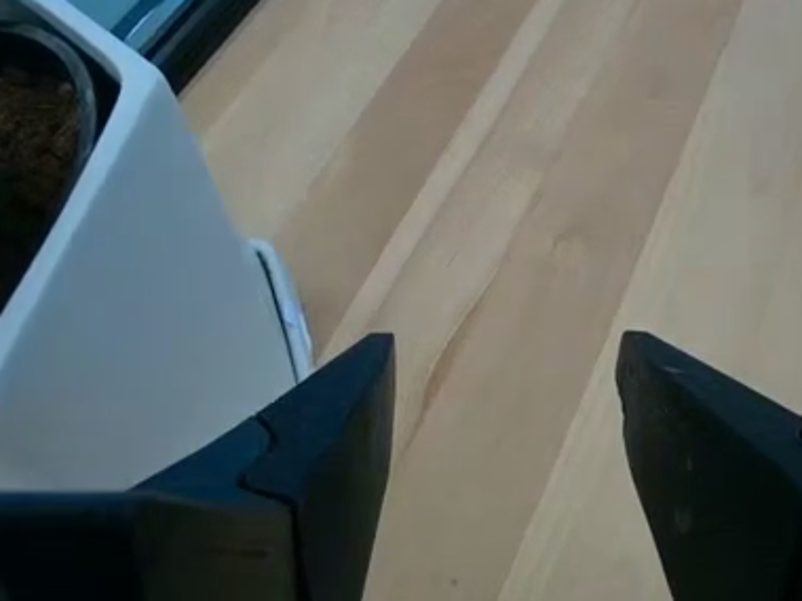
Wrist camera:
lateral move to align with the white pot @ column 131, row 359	left 7.7 centimetres
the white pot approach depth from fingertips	3.0 centimetres
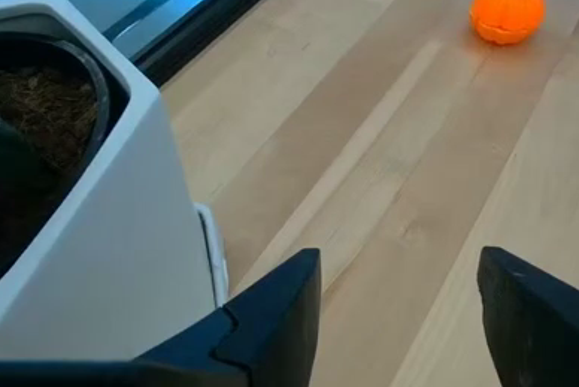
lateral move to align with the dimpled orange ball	right 10.1 centimetres
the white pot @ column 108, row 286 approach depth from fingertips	2.7 centimetres
